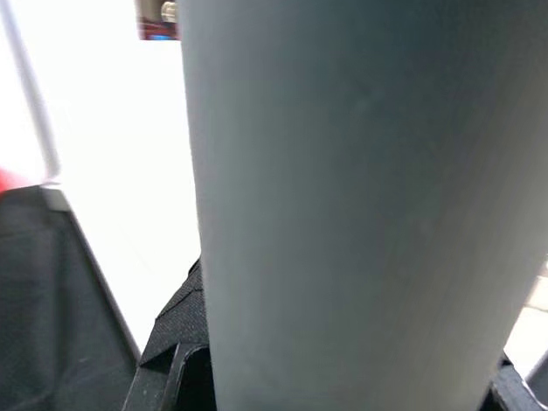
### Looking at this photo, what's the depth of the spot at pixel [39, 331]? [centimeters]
It's roughly 25.2 centimeters from the lens.

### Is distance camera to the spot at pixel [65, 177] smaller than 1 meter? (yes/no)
yes

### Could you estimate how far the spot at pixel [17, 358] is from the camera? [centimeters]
Maybe 23.5 centimeters.

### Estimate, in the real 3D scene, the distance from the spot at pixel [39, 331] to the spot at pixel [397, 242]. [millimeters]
Roughly 292 millimeters in a straight line.

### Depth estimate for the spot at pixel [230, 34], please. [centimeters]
About 3.8 centimeters.

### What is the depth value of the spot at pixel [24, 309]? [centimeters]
The spot at pixel [24, 309] sits about 27.0 centimeters away.

